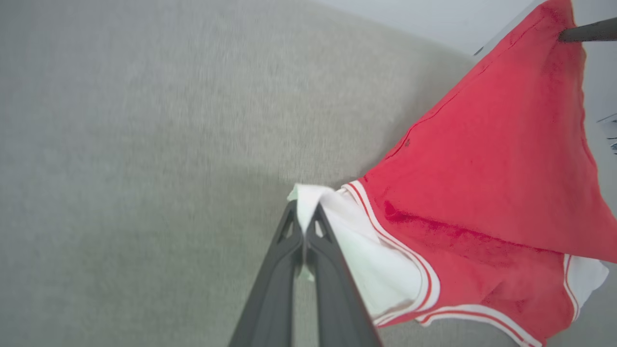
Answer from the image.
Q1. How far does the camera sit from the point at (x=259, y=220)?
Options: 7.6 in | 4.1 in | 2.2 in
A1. 7.6 in

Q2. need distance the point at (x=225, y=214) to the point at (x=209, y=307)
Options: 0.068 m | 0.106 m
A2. 0.068 m

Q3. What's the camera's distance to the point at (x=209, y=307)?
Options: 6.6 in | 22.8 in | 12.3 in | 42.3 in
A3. 6.6 in

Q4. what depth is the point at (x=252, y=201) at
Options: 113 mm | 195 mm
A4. 195 mm

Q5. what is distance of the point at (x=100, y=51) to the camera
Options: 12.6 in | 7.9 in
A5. 7.9 in

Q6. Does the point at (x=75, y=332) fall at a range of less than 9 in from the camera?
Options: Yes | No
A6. Yes

